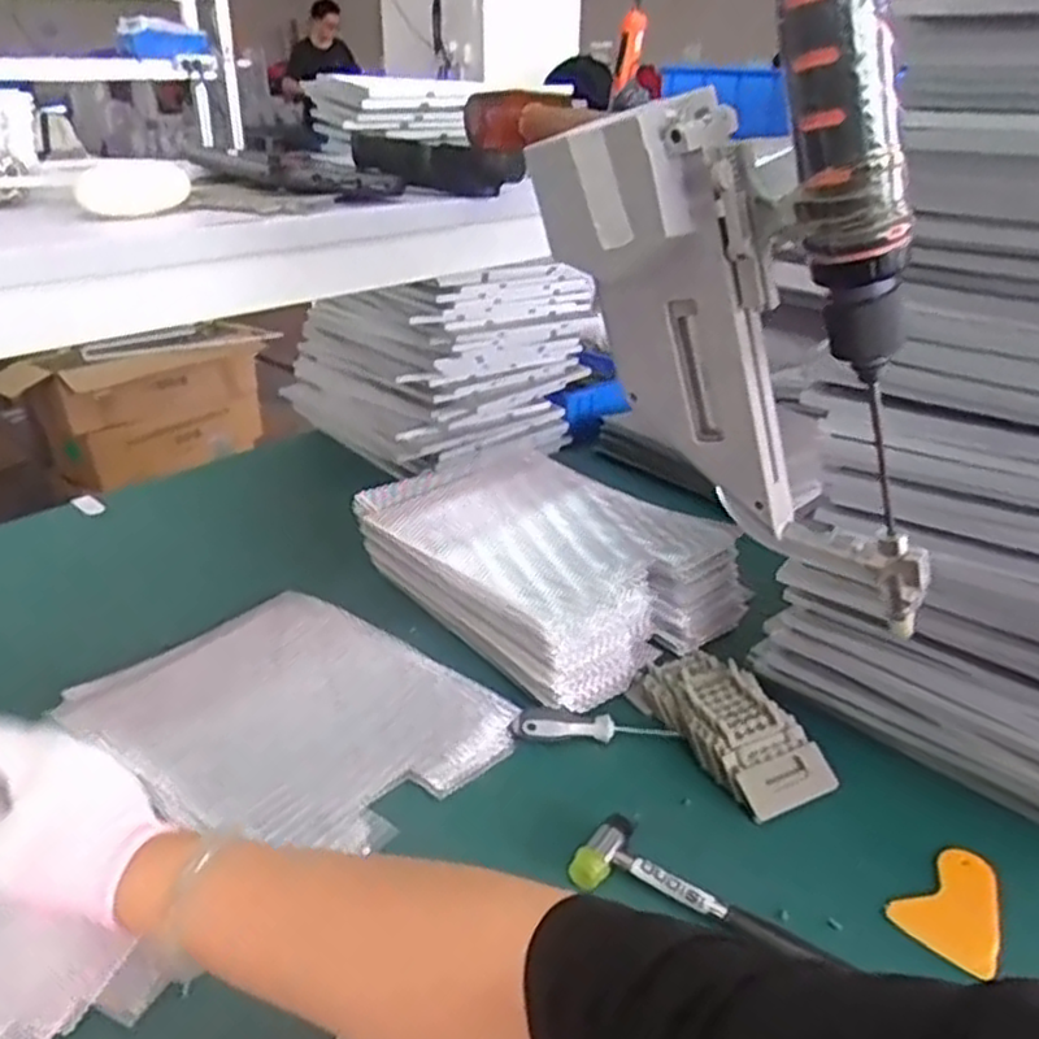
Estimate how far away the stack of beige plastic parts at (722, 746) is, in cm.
77.2
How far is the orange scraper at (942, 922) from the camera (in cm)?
63.0
